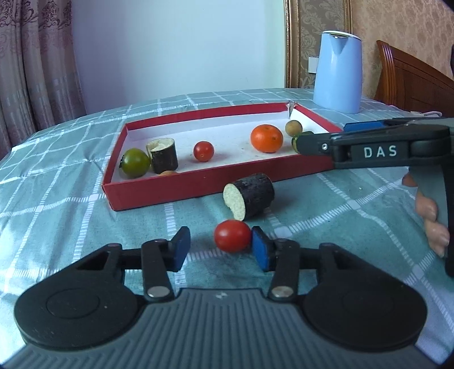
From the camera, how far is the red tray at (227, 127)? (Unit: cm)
Approximately 36.8 cm
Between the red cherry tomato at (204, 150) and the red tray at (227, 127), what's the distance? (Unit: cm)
Approximately 12.4 cm
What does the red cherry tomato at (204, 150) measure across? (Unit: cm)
Approximately 2.6 cm
